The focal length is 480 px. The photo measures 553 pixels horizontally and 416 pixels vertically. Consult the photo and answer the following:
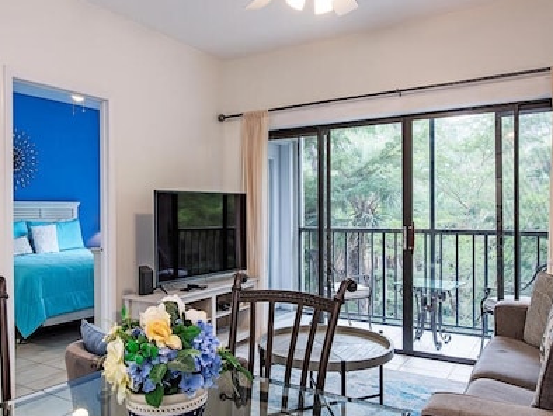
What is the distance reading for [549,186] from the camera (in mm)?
3482

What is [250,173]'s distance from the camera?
4.59 metres

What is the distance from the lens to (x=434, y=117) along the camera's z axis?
13.0 feet

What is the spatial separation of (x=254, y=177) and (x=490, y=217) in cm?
207

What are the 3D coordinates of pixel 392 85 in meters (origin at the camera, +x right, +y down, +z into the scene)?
(0.94, -1.00, 3.94)

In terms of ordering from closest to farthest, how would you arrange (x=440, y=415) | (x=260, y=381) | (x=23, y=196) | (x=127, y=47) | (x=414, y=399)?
(x=440, y=415) → (x=260, y=381) → (x=414, y=399) → (x=127, y=47) → (x=23, y=196)

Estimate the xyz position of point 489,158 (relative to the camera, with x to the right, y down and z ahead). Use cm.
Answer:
(167, -39, 381)

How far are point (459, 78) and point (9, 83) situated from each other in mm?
3134

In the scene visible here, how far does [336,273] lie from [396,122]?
58.6 inches

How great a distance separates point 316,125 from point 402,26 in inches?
43.7

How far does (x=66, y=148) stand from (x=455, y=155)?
16.2ft

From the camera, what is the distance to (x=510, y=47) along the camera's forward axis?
3.51 m

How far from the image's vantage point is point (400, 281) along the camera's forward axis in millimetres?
4271

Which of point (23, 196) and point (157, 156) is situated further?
point (23, 196)

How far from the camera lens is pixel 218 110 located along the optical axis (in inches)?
190

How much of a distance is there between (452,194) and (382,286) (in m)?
1.14

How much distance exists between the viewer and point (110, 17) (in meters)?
3.62

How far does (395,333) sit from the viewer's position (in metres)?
4.48

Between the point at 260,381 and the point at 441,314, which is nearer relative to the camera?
the point at 260,381

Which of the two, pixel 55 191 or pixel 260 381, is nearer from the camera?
pixel 260 381

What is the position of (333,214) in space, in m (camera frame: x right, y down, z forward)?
(0.53, 0.06, 4.53)

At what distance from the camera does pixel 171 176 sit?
4206 millimetres

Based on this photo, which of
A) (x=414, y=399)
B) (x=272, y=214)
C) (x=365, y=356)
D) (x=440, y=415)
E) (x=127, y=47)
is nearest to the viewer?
(x=440, y=415)
